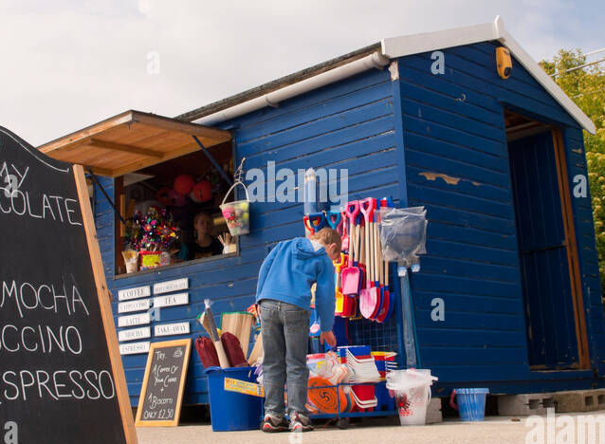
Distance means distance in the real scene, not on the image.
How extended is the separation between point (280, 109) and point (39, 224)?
5.61 m

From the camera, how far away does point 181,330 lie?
997 centimetres

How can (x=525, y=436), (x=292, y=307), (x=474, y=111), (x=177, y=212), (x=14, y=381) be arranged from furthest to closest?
(x=177, y=212) → (x=474, y=111) → (x=292, y=307) → (x=525, y=436) → (x=14, y=381)

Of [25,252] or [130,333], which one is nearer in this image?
[25,252]

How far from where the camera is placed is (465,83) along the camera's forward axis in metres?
9.03

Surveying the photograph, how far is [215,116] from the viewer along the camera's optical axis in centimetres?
967

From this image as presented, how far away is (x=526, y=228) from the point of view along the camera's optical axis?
435 inches

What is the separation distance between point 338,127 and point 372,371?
2687mm

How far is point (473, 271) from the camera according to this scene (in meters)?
8.62

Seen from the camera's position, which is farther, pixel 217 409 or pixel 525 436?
pixel 217 409

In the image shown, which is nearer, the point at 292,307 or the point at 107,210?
the point at 292,307

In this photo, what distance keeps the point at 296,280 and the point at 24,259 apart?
3277mm

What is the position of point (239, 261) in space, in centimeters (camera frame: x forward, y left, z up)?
(931, 72, -45)

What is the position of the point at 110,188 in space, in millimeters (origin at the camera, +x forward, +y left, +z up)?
(11574, 2718, 475)

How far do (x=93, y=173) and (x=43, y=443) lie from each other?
25.8 feet

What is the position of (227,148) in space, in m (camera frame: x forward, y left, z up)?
(10.05, 0.93, 0.90)

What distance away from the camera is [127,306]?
1069 centimetres

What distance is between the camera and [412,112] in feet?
27.0

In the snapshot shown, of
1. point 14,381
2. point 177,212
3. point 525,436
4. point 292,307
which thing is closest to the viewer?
point 14,381

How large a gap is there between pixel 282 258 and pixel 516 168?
5630mm

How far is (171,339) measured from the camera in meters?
10.1

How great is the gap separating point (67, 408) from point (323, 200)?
17.3 ft

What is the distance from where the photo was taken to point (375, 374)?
725 centimetres
